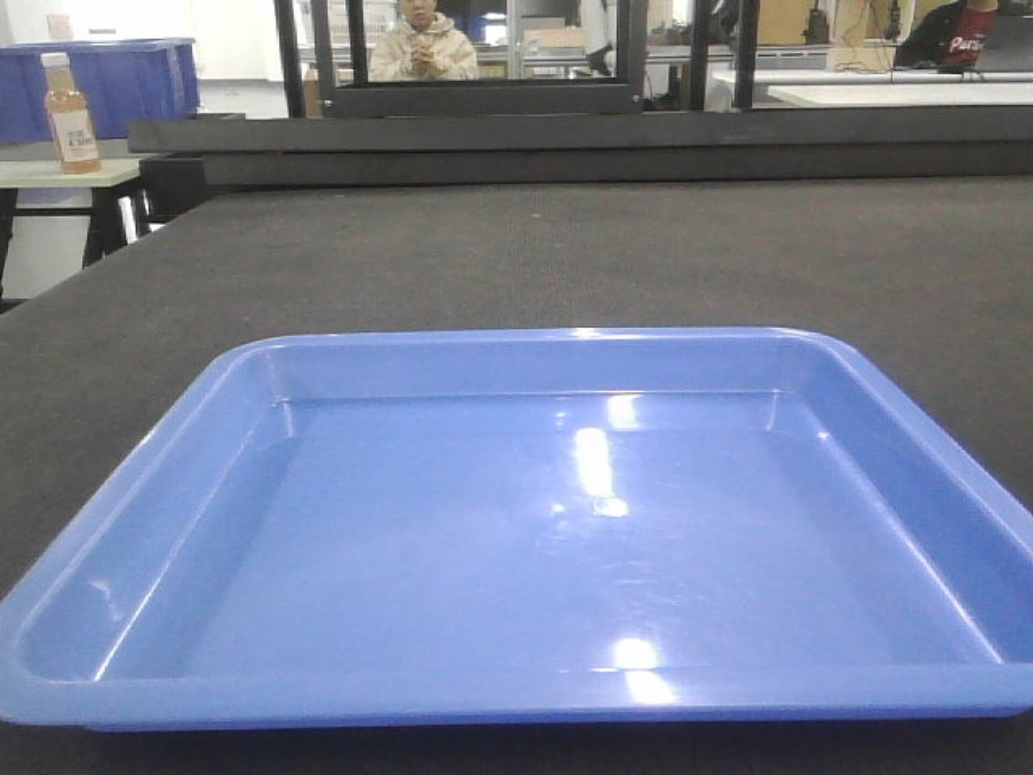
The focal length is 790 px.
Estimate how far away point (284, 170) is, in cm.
100.4
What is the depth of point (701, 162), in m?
0.972
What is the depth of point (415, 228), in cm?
80.3
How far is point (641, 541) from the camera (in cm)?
30.9
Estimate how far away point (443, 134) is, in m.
0.972
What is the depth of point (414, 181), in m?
0.996
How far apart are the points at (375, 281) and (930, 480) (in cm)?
45.4
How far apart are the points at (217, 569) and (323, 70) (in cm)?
166.1
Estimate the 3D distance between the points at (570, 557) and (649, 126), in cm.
76.6
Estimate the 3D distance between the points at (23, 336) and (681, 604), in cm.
50.7
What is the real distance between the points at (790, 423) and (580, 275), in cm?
28.6
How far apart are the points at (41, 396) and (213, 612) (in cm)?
25.6
